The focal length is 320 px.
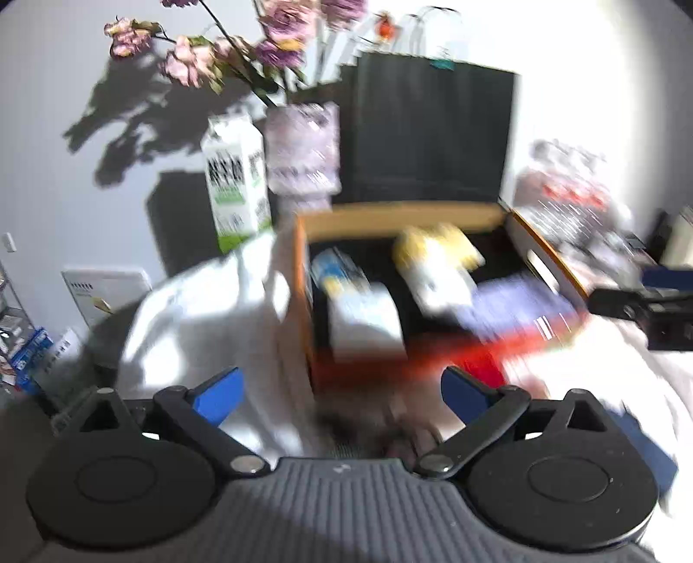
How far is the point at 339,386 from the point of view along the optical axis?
0.890 ft

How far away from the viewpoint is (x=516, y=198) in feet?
1.897

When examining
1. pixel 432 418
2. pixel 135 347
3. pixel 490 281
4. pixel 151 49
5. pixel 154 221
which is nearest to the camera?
pixel 432 418

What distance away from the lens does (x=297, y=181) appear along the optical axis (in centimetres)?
47.9

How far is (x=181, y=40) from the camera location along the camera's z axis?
27.0 cm

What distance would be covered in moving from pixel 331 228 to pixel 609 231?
62.3 cm

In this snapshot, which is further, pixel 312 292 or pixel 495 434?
pixel 312 292

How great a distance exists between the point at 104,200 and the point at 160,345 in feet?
2.101

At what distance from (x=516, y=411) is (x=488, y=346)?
20.9cm

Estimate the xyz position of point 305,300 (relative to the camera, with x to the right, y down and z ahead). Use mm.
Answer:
(-36, 10, 298)

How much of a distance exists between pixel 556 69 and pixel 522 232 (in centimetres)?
36.0

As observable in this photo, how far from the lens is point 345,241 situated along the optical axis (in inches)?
17.07

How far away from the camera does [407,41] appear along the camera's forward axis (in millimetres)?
425

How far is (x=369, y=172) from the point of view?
47.7 centimetres

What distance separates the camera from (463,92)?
1.289ft

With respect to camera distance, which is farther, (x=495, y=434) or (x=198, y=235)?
(x=198, y=235)

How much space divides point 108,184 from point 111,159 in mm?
70

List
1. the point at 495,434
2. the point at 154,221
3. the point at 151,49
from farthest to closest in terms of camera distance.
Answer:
the point at 154,221
the point at 151,49
the point at 495,434

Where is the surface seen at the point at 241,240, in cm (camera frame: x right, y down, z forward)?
(-16.5, -7.9, 49.7)

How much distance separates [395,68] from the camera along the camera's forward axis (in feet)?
1.278

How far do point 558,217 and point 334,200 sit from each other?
1.582 ft

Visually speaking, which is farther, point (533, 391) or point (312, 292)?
point (312, 292)

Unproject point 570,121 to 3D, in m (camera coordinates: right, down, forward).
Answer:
(0.446, -0.333, 0.456)
